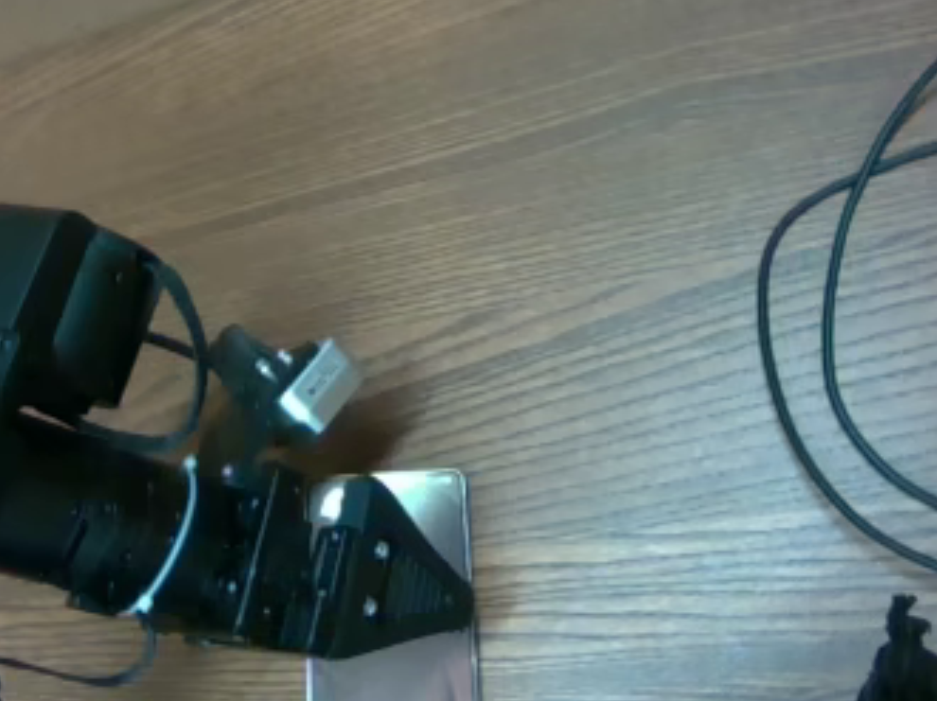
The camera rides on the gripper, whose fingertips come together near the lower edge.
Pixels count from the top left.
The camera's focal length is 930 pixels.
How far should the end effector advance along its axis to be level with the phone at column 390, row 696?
26.0 cm

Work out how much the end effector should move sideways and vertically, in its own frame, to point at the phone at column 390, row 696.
1.5 cm left and 26.4 cm down

